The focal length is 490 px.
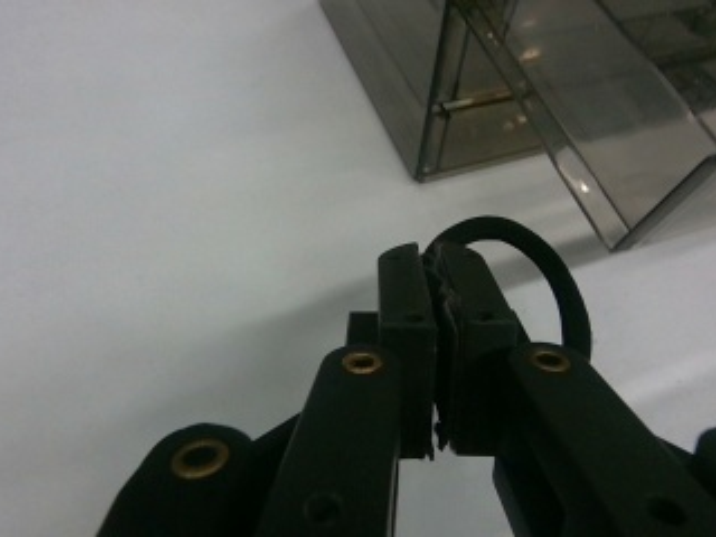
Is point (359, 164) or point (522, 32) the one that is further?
point (359, 164)

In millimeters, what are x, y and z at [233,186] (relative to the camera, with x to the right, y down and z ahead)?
(-48, -31, 190)

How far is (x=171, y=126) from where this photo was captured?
205 millimetres

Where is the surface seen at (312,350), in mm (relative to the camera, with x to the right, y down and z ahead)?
(-15, 26, 157)

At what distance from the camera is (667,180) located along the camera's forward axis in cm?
8.3

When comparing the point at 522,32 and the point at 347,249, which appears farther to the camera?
the point at 347,249

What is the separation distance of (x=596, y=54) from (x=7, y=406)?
0.591ft

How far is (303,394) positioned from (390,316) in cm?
7.9

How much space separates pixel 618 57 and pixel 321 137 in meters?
0.132

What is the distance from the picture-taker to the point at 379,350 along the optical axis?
0.075m

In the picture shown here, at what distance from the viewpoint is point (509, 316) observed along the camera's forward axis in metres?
0.080

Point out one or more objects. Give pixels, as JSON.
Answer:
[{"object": "black ring", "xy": [533, 269]}]

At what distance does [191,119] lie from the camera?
0.207 m

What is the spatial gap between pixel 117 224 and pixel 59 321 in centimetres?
3.9

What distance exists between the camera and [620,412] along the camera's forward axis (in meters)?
0.061

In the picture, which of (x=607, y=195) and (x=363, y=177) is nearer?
(x=607, y=195)

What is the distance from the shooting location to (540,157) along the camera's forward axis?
0.202m

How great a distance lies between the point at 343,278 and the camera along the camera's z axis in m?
0.171
